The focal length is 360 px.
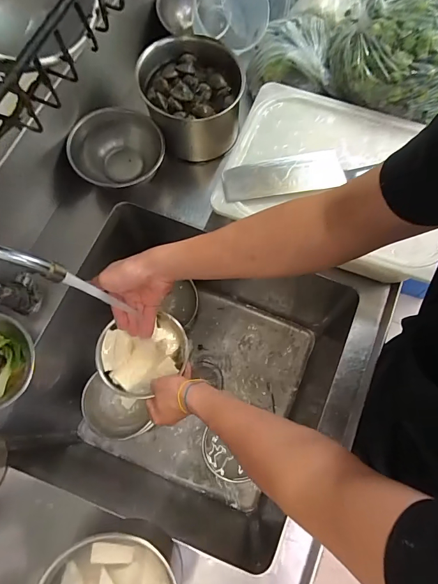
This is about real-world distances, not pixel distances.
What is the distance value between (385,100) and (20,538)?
0.978 meters

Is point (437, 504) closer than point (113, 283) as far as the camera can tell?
Yes

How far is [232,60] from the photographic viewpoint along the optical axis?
0.764m

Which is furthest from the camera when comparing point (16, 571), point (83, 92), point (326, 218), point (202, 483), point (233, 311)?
point (233, 311)

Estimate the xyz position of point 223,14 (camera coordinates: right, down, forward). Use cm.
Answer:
(1.5, -58.3, 80.5)

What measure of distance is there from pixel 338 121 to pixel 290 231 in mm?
362

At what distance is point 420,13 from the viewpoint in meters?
0.585

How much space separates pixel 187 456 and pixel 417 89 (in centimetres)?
90.9

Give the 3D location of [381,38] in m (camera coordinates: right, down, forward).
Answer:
(0.275, -0.422, 0.610)

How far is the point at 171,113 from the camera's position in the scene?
0.709 meters

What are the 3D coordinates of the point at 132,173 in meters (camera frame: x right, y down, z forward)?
(-0.164, -0.227, 0.729)

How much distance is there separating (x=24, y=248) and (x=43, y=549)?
56.6cm

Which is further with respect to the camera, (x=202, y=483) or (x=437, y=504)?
(x=202, y=483)

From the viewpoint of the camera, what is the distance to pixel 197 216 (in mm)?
724

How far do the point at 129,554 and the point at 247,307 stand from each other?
2.084 feet

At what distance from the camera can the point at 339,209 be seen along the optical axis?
0.402 meters

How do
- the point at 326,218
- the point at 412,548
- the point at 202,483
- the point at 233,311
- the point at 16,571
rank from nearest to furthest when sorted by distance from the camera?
1. the point at 412,548
2. the point at 326,218
3. the point at 16,571
4. the point at 202,483
5. the point at 233,311

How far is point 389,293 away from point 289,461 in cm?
41.5

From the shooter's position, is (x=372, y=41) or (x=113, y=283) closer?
(x=113, y=283)

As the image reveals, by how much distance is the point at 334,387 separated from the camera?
1.954 feet

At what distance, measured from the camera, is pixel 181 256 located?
1.617 ft

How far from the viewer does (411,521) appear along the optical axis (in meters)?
0.223

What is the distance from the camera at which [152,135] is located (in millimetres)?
724
